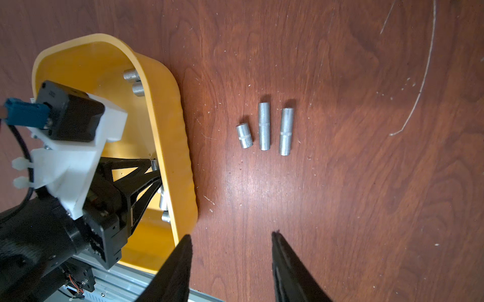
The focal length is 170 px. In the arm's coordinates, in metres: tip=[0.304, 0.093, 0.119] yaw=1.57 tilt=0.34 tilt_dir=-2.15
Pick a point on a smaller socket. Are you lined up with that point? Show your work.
Smaller socket: pixel (242, 128)
Spot straight below the gripper: (263, 169)
Offset right in the picture ~ -0.023 m
Offset up in the picture ~ 0.045 m
Picture right, in the arm's axes = (cos(yaw), sin(yaw)) = (cos(1.57), sin(1.57)) = (0.001, 1.000)
Picture up, in the arm's axes = (-sin(yaw), cos(yaw)) = (-1.000, 0.001)
Move = offset right * picture right + offset up * picture up = -0.023 * (0.001, 1.000) + 0.045 * (-1.000, 0.001) = (-0.045, -0.023) m
Target = tip + move = (0.304, 0.093) + (-0.045, -0.023) = (0.259, 0.070) m
Distance to move = sqrt((-0.045)**2 + (-0.023)**2) = 0.051 m
Lined up (within 0.02 m)? 0.051 >= 0.02, so no
